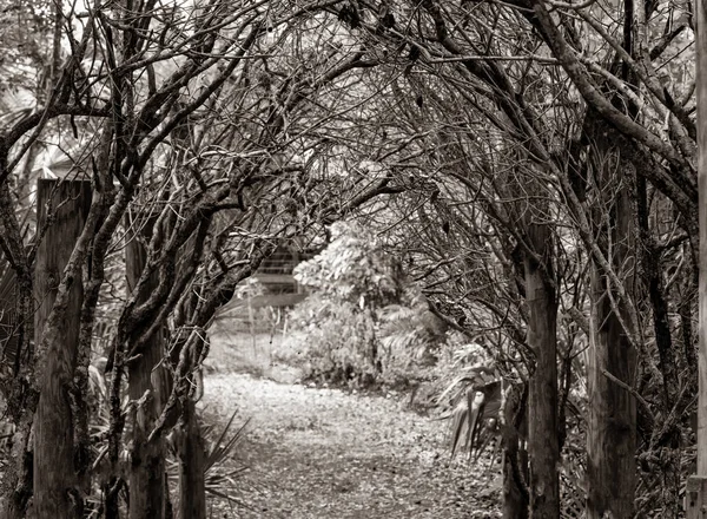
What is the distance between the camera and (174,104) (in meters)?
4.16

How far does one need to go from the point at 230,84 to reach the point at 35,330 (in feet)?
6.74

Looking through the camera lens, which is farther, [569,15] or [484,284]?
[484,284]

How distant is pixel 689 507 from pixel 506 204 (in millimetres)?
2708

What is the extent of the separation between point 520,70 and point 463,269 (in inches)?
53.7

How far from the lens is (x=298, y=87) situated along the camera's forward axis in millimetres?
3955

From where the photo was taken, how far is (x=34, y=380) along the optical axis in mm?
3391

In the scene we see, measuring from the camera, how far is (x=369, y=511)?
8.88 metres

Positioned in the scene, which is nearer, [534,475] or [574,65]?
[574,65]

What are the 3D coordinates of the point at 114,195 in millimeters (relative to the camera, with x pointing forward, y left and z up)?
(3494, 884, 238)

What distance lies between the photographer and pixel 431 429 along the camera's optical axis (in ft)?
40.0

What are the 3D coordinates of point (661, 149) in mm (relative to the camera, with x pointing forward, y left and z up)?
(2432, -794, 284)

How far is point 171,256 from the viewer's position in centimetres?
394

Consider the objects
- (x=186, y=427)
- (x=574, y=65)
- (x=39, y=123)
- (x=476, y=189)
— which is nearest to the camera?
(x=574, y=65)

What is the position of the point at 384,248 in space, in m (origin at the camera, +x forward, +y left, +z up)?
(5.43, -0.18, 0.06)

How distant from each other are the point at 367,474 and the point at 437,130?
682 centimetres

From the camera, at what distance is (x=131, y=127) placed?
351 centimetres

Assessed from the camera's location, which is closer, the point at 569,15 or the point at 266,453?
the point at 569,15

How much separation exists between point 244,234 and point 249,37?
1.03 meters

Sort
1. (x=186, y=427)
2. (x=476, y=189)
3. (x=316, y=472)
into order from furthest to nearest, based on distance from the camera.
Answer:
(x=316, y=472) > (x=186, y=427) > (x=476, y=189)

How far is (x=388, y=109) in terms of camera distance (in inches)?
178

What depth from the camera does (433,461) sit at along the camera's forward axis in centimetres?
1073

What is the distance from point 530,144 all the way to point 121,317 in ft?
6.20
